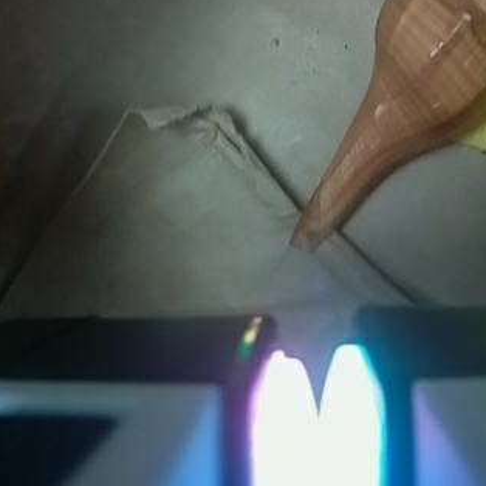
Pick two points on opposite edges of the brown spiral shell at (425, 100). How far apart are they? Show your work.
True size ≈ 2.7 cm
Edge pixels: (371, 79), (481, 123)
Size in pixels = √((481 − 371)² + (123 − 79)²) = 118 px
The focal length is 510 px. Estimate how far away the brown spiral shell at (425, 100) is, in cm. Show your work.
Depth = focal length × true size ÷ size in pixels = 510 × 2.7 ÷ 118 = 11.7 cm
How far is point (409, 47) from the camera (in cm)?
10.7
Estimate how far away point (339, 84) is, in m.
0.134
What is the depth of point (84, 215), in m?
0.145
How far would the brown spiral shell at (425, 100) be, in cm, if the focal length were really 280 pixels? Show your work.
Depth = focal length × true size ÷ size in pixels = 280 × 2.7 ÷ 118 = 6.4 cm
